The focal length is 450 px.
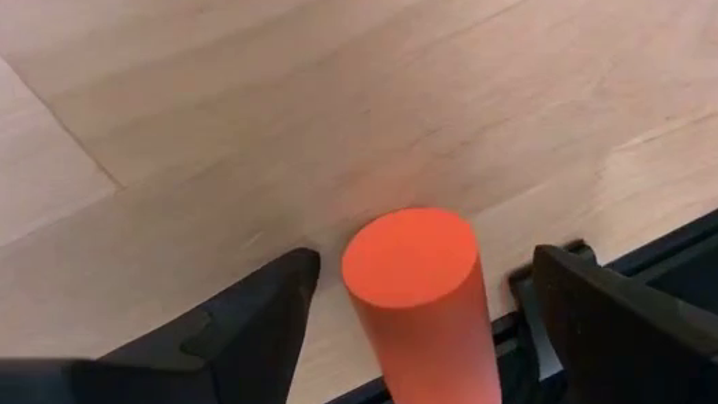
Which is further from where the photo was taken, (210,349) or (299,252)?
(299,252)

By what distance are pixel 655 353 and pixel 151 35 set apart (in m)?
0.097

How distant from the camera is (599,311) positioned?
7.6cm

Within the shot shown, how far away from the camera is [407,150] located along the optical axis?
101mm

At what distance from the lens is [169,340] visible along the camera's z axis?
6.5 centimetres

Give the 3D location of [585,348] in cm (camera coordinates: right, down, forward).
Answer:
(4.2, 2.7, 8.1)

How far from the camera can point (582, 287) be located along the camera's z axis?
0.081 meters

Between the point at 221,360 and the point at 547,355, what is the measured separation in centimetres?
10.8

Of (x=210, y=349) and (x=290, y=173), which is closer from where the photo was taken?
(x=210, y=349)

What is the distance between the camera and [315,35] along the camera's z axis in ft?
0.279

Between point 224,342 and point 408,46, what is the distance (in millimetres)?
64

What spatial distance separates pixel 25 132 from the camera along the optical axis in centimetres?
8.6

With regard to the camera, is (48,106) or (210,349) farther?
(48,106)

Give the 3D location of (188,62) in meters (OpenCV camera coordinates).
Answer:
(-0.032, -0.026, 0.084)

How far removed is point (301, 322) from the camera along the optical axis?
0.327 feet

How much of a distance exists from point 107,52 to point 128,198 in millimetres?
31

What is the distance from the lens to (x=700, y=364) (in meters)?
0.055

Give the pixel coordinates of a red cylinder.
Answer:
(420, 309)
